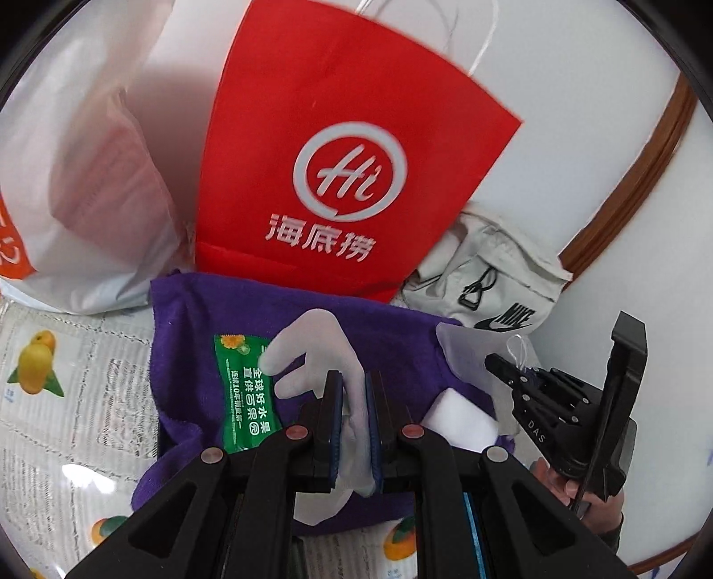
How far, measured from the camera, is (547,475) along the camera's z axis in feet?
0.51

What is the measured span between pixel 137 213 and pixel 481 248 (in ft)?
1.16

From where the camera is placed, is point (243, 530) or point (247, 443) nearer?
point (243, 530)

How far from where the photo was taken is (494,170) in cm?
33.2

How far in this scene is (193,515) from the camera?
4.1 cm

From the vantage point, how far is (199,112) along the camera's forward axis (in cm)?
19.5

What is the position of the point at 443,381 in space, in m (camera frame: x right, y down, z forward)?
(0.112, 0.089, 0.316)

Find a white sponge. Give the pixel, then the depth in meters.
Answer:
[459, 421], 0.244 meters

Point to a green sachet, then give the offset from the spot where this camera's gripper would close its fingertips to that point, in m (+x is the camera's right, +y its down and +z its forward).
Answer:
(243,392), offset (-0.088, 0.033, 0.074)

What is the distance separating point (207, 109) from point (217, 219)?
0.13 m

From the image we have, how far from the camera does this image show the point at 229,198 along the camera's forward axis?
0.19m

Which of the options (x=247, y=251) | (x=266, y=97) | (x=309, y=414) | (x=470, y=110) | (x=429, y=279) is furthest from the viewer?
(x=429, y=279)

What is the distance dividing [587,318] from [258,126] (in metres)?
0.73

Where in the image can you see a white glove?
[312,352]

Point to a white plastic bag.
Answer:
(76, 178)

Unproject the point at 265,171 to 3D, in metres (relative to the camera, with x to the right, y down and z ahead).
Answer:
(-0.063, -0.102, 0.176)

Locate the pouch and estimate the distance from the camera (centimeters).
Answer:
[468,352], 28.0 centimeters

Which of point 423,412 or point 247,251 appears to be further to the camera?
point 423,412

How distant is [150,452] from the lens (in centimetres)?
14.4

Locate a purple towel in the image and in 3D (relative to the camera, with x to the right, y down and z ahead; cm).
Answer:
(201, 312), at (-13.1, 0.3, 21.2)

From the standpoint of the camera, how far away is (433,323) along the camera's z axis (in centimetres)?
33.1

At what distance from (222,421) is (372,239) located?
20.1cm

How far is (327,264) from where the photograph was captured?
10.11 inches
